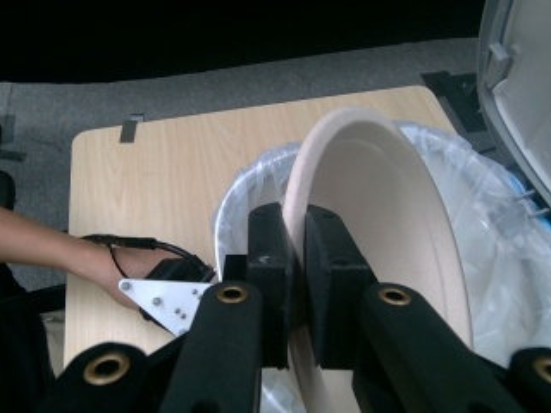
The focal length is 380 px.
### Is the surface at (522,250) more than 0.6 meters from where the picture was taken?
No.

### Is the surface at (66,135) more than 2.9 meters from where the picture was taken?
No.

### Is the surface at (7,200) more than 0.19 meters from where the picture was taken?
Yes.

